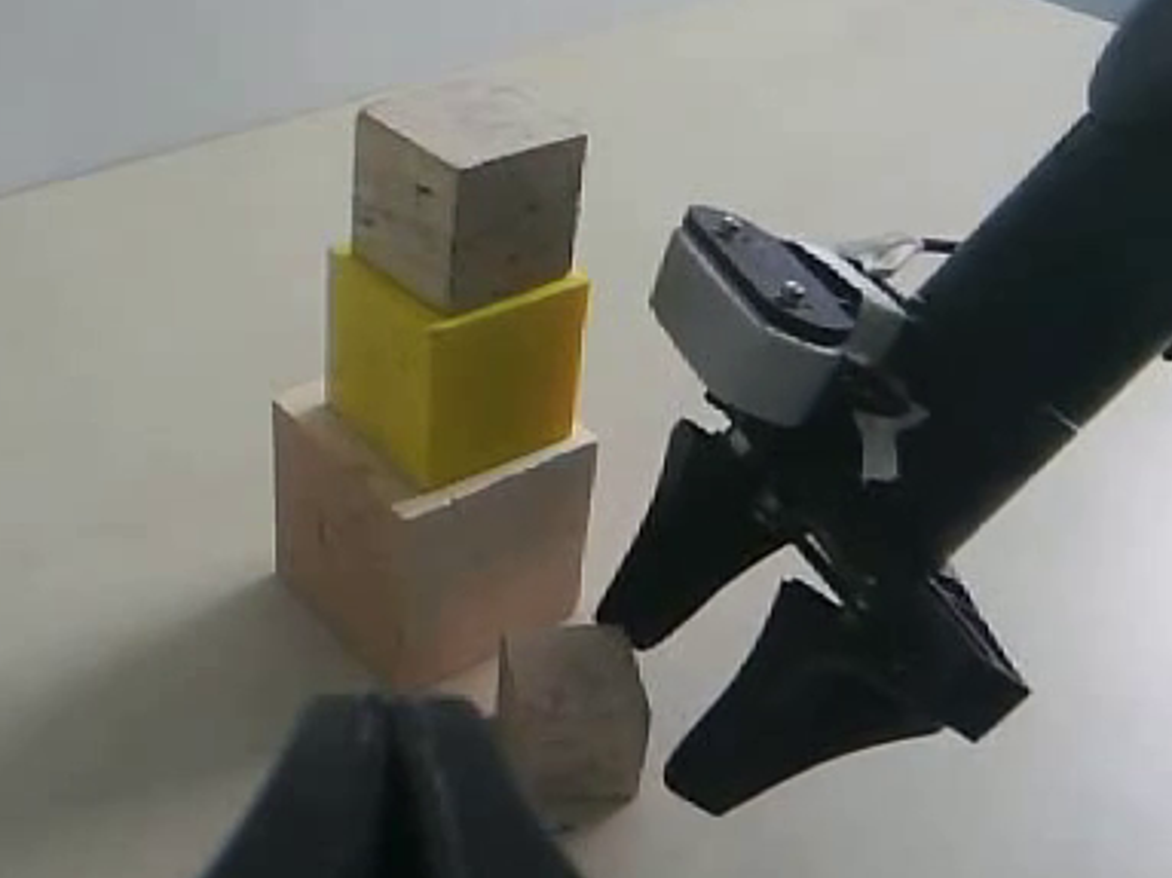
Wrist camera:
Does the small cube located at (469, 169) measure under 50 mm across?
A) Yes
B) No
B
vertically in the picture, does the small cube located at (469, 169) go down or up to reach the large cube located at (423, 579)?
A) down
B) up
A
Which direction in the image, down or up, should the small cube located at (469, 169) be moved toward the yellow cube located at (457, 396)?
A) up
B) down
B
